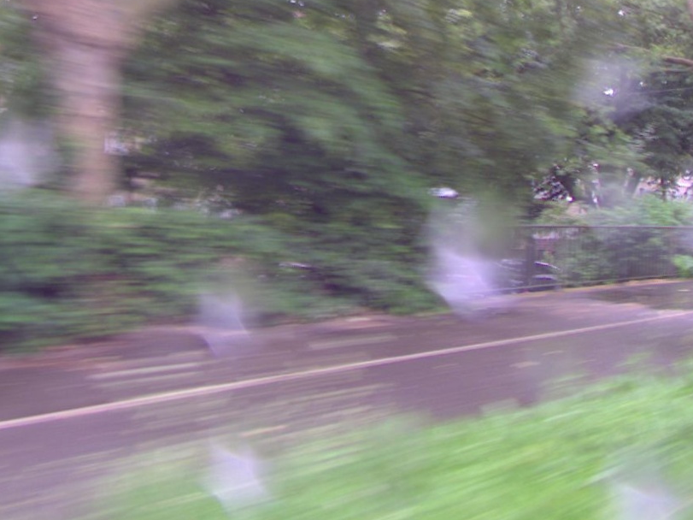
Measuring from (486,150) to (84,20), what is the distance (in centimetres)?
626

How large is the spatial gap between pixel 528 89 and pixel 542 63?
0.65 metres

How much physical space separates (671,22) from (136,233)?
35.4 metres

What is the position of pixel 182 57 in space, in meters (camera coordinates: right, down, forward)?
(-1.77, -2.10, 8.92)

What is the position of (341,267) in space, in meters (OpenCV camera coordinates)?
(-0.09, 0.08, 10.17)

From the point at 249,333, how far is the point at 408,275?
3438mm

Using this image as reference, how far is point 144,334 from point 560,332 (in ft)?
14.4

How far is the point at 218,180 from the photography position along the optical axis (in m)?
10.0

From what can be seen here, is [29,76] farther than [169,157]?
No

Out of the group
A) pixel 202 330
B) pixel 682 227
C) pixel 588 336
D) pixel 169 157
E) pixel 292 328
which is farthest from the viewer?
pixel 682 227

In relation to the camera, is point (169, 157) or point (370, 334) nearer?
point (370, 334)

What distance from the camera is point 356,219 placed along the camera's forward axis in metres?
10.1

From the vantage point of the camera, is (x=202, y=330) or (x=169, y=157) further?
(x=169, y=157)

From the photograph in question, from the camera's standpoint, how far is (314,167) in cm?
914

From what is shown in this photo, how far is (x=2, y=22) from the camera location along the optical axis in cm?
905

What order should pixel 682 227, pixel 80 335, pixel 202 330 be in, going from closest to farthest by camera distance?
pixel 80 335, pixel 202 330, pixel 682 227

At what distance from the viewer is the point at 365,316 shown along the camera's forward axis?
9482 millimetres

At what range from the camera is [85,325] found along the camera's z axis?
6891mm

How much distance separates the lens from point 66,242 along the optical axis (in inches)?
267

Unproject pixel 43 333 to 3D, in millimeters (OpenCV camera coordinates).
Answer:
(-2436, 579, 6600)

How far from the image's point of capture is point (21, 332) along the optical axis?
6521 millimetres

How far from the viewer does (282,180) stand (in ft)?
31.0

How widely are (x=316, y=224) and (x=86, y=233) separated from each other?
3222mm
